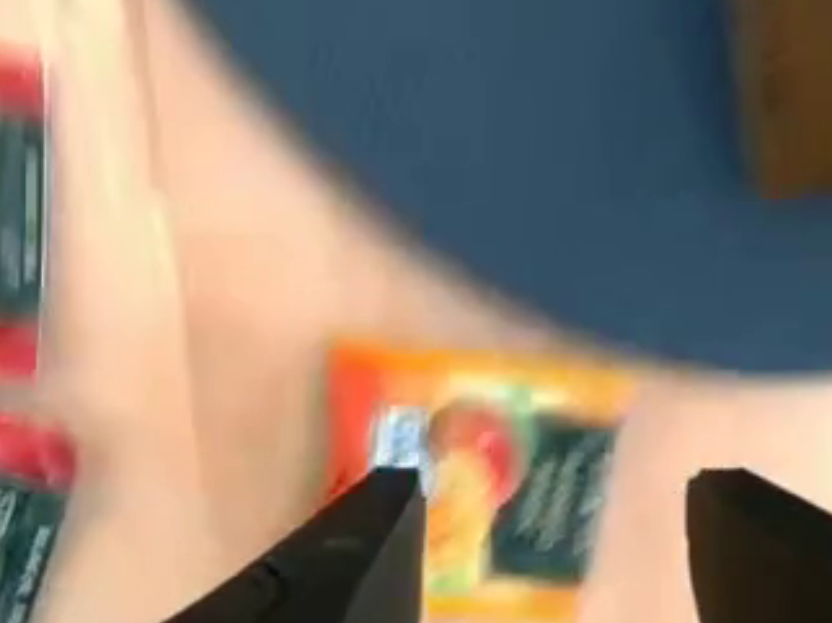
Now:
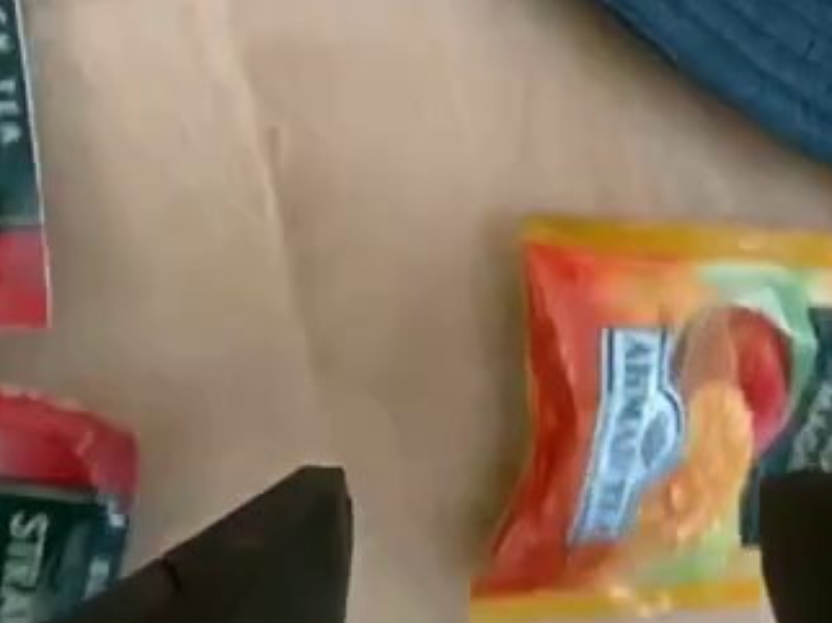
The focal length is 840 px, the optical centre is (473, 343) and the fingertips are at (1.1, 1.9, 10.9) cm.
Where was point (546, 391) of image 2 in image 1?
[340, 444]
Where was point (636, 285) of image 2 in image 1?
[410, 379]
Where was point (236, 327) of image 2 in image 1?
[148, 392]
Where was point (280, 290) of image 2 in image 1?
[179, 374]
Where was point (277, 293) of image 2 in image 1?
[177, 375]
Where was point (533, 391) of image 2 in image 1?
[332, 445]
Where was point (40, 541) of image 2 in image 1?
[9, 510]
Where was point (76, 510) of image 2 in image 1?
[33, 492]
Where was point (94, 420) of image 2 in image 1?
[54, 438]
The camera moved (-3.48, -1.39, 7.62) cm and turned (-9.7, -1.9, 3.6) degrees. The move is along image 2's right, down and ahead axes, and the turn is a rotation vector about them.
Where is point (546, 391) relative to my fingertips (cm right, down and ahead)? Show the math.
Same point in image 1: (340, 444)
Lens distortion: small
With the camera's turn undone = (340, 444) rotated by (9.7, 1.9, -3.6) degrees = (371, 308)
Shift in x = 371 − 546 = -175 px
Pixels from centre = 371 − 473 = -102 px
Depth = (focal length × move right − pixels from centre × move ahead) ÷ shift = (840 × (-3.48) − (-102) × 7.62) ÷ (-175) = (-2923.2 − (-777.24)) ÷ (-175) = -2145.96 ÷ (-175) = 12.3 cm
Right of the camera = (x − centre x) × depth ÷ focal length = (546 − 473) × 12.3 ÷ 840 = 1.1 cm
Down from the camera = (y − centre y) × depth ÷ focal length = (391 − 343) × 12.3 ÷ 840 = 0.7 cm
Offset = (right, down, depth) − fingertips = (1.1, 0.7, 12.3) − (1.1, 1.9, 10.9) = (0.0, -1.2, 1.4) cm
Between the fingers? no
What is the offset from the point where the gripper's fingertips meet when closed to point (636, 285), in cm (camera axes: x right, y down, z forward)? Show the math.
Same point in image 1: (410, 379)
Lens distortion: small
With the camera's turn undone = (410, 379) rotated by (9.7, 1.9, -3.6) degrees = (436, 239)
Shift in x = 436 − 636 = -200 px
Pixels from centre = 436 − 473 = -37 px
Depth = (focal length × move right − pixels from centre × move ahead) ÷ shift = (840 × (-3.48) − (-37) × 7.62) ÷ (-200) = (-2923.2 − (-281.94)) ÷ (-200) = -2641.26 ÷ (-200) = 13.2 cm
Right of the camera = (x − centre x) × depth ÷ focal length = (636 − 473) × 13.2 ÷ 840 = 2.6 cm
Down from the camera = (y − centre y) × depth ÷ focal length = (285 − 343) × 13.2 ÷ 840 = -0.9 cm
Offset = (right, down, depth) − fingertips = (2.6, -0.9, 13.2) − (1.1, 1.9, 10.9) = (1.5, -2.8, 2.3) cm
Between the fingers? no
